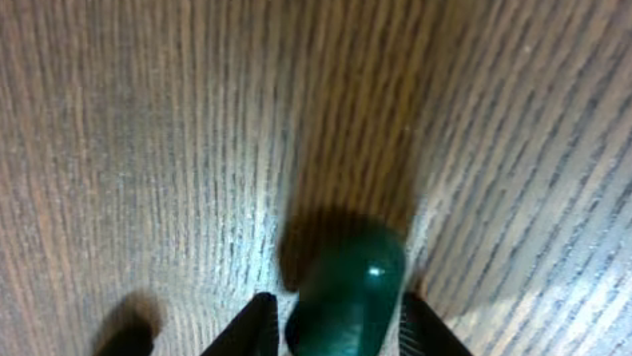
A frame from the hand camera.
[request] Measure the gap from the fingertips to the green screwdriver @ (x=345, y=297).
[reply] 12 millimeters.
